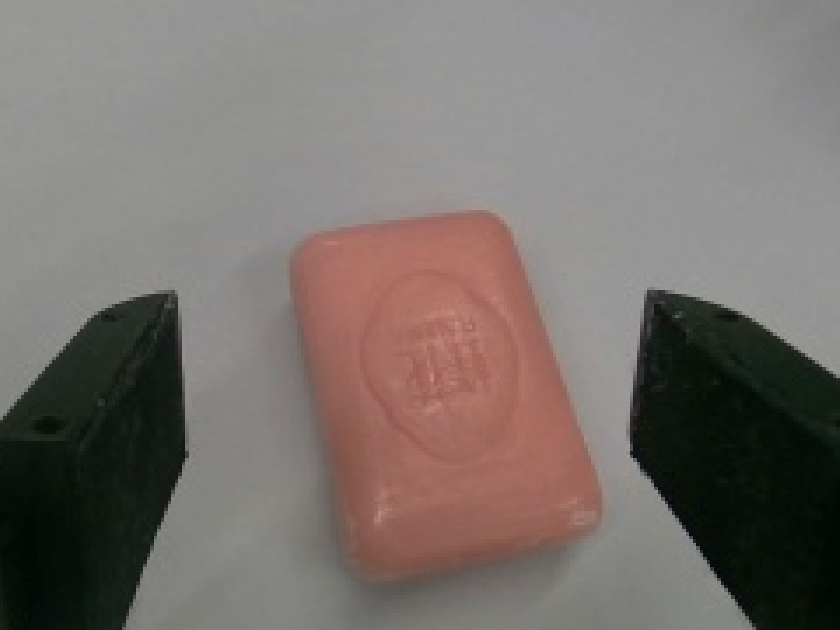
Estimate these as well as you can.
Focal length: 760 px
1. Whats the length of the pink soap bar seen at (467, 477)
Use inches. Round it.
I'd guess 3 inches.
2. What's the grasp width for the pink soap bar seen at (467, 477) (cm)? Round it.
Around 5 centimetres across.
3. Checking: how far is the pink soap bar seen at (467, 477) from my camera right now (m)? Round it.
About 0.15 metres from the camera.
